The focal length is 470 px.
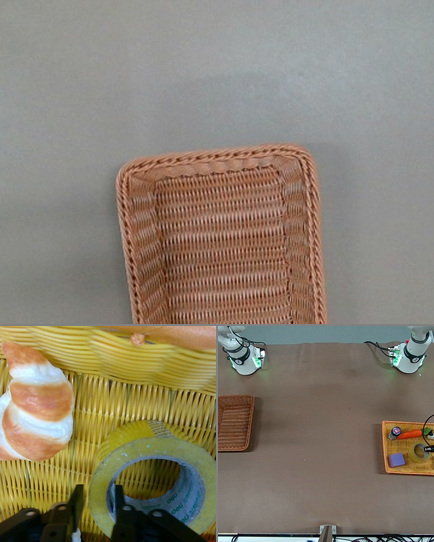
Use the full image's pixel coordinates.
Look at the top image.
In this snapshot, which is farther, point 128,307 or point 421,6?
point 128,307

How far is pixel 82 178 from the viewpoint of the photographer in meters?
0.630

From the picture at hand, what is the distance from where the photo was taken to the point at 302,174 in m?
0.569

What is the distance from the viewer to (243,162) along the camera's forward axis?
1.973 ft

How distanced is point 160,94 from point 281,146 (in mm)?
176

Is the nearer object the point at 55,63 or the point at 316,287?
the point at 316,287

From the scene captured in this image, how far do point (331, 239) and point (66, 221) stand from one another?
1.184ft

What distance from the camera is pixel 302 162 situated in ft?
1.839

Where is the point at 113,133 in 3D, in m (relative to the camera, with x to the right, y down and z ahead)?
(-0.136, -0.037, 0.624)

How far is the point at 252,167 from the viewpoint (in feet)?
2.010

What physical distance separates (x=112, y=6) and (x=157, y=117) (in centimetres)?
15.2

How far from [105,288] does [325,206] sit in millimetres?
323

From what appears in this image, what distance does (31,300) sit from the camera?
0.649 metres

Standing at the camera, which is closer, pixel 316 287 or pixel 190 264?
pixel 316 287

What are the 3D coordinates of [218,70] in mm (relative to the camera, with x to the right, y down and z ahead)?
(2, -118, 610)

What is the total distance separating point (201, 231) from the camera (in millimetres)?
625

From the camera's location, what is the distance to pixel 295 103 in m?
0.609
